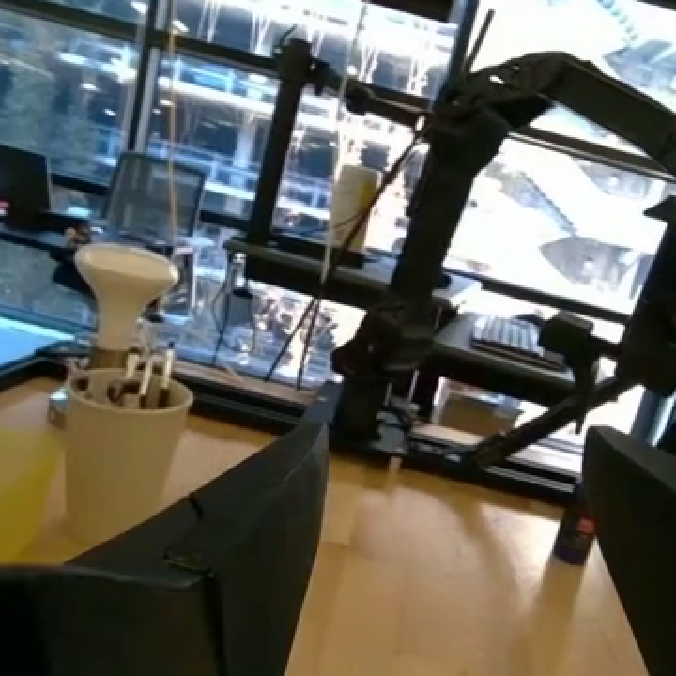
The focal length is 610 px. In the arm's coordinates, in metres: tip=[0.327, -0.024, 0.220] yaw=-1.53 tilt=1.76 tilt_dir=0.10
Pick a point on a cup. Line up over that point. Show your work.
Cup: at (122, 440)
Where the gripper would land: below the picture
Gap right in the picture: about -0.163 m
Gap up in the picture: about 0.277 m
Picture right, in the arm's axes = (cos(yaw), sin(yaw)) = (cos(-1.53), sin(-1.53)) = (0.041, -0.999)
Picture up, in the arm's axes = (-sin(yaw), cos(yaw)) = (0.999, 0.041)
Move = gap right * picture right + gap up * picture up = -0.163 * (0.041, -0.999) + 0.277 * (0.999, 0.041) = (0.270, 0.174) m
Target = tip + move = (0.327, -0.024) + (0.270, 0.174) = (0.597, 0.150) m
Length of the move = sqrt(0.270^2 + 0.174^2) = 0.321 m
Lined up already (within 0.02 m)? 0.321 >= 0.02, so no
